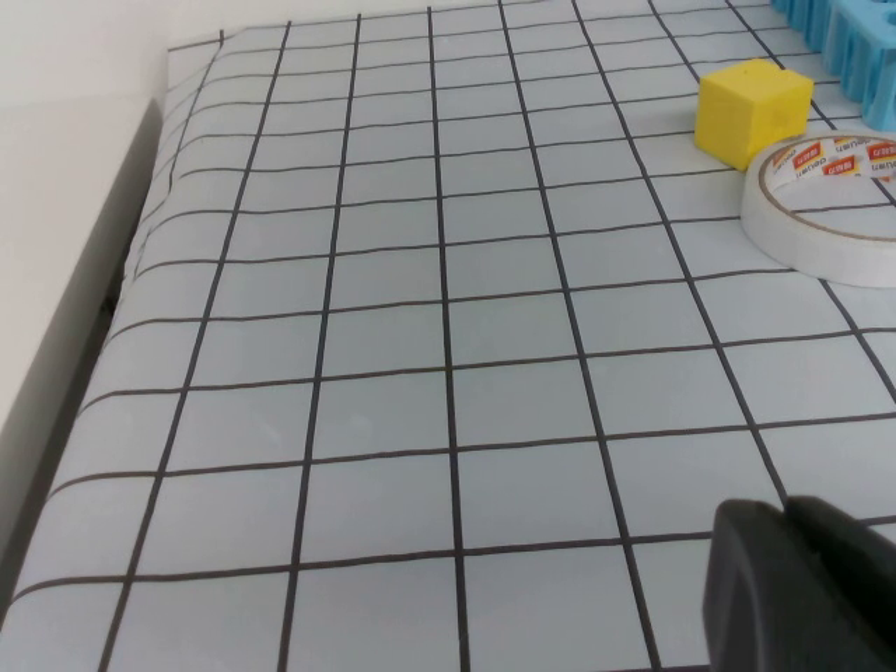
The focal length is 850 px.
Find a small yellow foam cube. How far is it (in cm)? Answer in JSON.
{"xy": [753, 104], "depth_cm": 39.0}
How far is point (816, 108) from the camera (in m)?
0.461
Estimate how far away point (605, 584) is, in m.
0.247
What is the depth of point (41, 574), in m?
0.266
